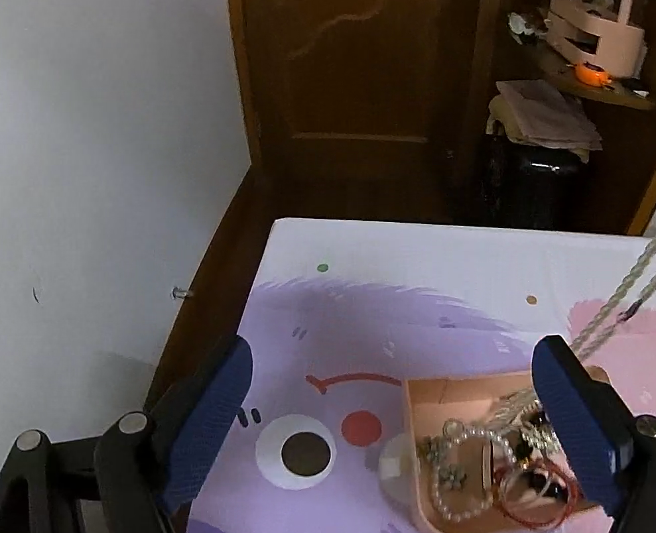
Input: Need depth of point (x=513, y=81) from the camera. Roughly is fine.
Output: The camera is 118 centimeters from point (x=513, y=81).
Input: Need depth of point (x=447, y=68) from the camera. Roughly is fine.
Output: The camera is 125 centimeters from point (x=447, y=68).
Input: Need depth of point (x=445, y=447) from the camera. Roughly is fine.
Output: The camera is 29 centimeters from point (x=445, y=447).
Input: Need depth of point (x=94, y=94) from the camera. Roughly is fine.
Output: The camera is 68 centimeters from point (x=94, y=94).
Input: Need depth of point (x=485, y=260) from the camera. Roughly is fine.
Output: The camera is 43 centimeters from point (x=485, y=260).
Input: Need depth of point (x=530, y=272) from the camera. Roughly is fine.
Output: The camera is 42 centimeters from point (x=530, y=272).
